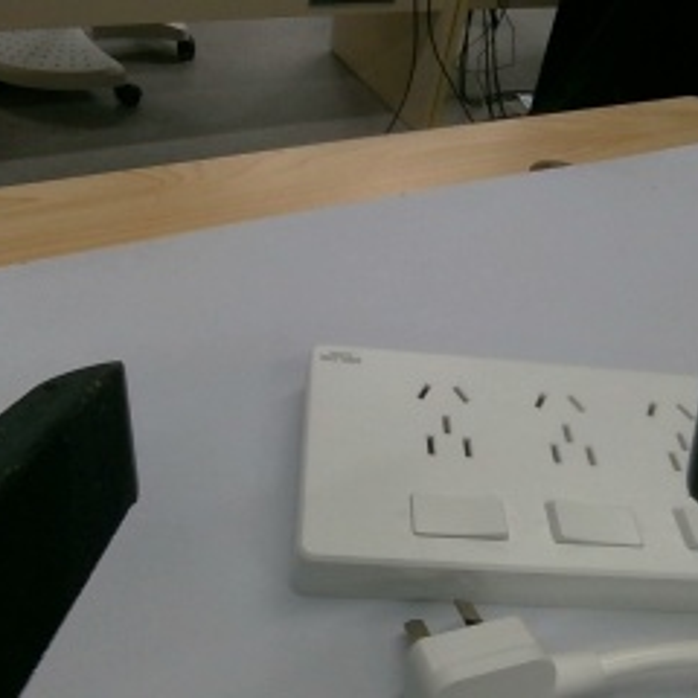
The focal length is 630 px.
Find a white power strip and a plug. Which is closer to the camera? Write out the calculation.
White power strip: pixel (492, 490), depth ≈ 20.2 cm
Plug: pixel (484, 661), depth ≈ 15.4 cm
Compare the depths: 15.4 < 20.2
Closer: plug
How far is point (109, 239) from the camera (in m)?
0.333
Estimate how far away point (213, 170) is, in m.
0.394
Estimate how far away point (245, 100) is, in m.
1.770
